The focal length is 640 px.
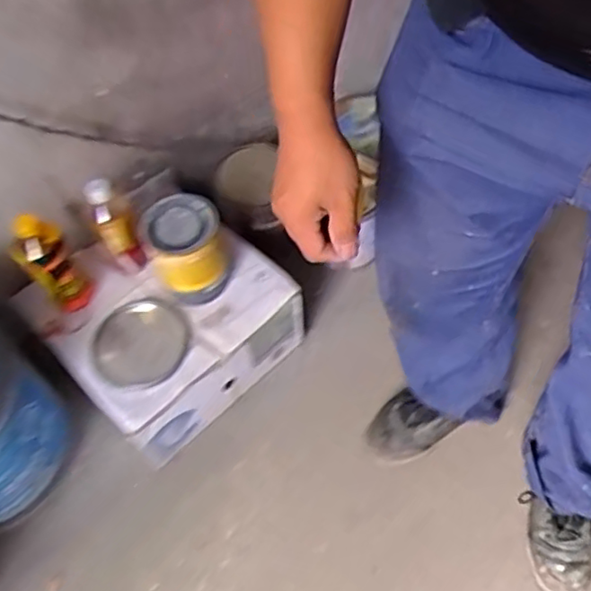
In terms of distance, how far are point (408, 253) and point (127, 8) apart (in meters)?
0.57

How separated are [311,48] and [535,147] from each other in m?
0.19

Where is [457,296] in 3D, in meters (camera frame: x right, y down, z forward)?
(0.186, 0.002, 0.736)

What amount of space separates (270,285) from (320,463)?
0.31 metres

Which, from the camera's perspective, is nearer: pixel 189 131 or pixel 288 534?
pixel 288 534

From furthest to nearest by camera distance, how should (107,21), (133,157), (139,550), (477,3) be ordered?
(133,157) > (139,550) > (107,21) > (477,3)

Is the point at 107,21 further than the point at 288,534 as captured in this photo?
No

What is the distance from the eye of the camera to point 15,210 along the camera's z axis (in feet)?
3.29

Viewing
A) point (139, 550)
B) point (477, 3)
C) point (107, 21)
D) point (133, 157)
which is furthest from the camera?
point (133, 157)

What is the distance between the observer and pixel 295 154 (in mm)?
489

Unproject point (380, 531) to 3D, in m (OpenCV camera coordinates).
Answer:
(0.133, 0.371, 1.000)

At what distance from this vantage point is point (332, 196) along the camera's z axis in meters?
0.50

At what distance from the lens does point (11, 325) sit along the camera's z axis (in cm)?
103.0

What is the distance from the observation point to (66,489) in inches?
40.26

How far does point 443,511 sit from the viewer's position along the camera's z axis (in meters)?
1.00

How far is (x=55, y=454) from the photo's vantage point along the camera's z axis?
99.5cm

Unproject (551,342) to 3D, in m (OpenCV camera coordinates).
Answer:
(0.439, 0.081, 1.102)

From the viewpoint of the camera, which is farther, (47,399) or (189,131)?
(189,131)

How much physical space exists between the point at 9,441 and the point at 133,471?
24.4cm

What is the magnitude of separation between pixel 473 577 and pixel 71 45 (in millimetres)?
953

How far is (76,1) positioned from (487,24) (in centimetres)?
63.3

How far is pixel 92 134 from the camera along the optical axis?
3.453 feet

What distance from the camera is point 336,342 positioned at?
115.5 centimetres
